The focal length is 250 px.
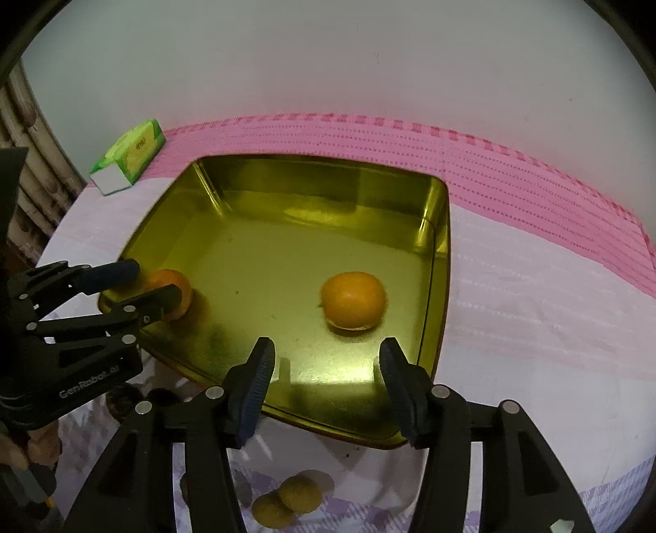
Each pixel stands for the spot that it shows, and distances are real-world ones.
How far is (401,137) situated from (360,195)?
0.141 metres

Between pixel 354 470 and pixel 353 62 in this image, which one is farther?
pixel 353 62

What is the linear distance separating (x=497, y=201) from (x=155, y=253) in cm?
34.1

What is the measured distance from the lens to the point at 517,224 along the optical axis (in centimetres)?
19.3

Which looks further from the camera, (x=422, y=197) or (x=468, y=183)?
(x=468, y=183)

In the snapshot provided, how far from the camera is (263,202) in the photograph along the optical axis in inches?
9.03

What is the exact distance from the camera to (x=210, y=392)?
0.074 meters

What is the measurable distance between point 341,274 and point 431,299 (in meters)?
0.064

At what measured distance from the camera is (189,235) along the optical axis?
0.728 feet

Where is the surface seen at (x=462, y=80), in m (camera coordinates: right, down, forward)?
(0.169, -0.244, 0.206)

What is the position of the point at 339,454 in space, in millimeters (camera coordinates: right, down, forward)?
(8, 105, 124)

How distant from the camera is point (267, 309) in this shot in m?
0.176

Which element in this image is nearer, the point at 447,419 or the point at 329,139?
the point at 447,419

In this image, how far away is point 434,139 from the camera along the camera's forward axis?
0.861 feet

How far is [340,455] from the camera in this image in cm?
12.4

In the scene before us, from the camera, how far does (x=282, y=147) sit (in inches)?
11.02

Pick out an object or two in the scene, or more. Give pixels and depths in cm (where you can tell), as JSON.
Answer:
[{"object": "gold metal tray", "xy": [443, 263]}, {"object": "lighter orange fruit", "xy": [354, 299], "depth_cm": 14.2}, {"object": "dark orange tangerine", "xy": [186, 292], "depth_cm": 16.8}, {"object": "green tissue box", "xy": [129, 162], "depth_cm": 28.0}]

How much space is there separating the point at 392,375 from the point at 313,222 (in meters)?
0.150
